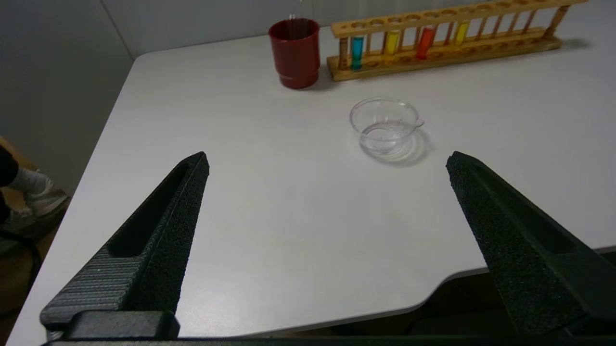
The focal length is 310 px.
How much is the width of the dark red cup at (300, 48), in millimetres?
72
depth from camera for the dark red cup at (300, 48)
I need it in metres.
0.471
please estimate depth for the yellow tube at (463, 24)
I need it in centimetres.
49.9
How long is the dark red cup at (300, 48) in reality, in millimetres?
111
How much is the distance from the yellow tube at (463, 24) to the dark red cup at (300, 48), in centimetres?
26.9
